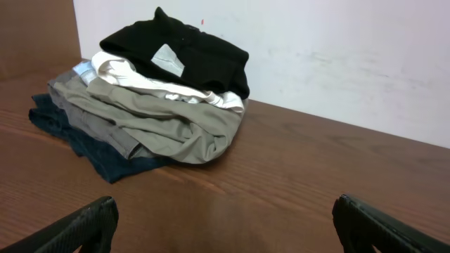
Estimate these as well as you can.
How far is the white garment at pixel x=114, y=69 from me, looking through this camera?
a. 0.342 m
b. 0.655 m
a
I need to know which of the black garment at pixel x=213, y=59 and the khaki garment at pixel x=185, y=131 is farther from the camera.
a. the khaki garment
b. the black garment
b
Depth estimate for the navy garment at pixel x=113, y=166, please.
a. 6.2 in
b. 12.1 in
b
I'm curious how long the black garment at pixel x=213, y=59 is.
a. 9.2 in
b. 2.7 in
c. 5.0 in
a
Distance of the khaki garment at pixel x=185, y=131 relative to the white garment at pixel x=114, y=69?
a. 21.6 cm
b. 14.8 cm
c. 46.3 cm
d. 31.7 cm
b
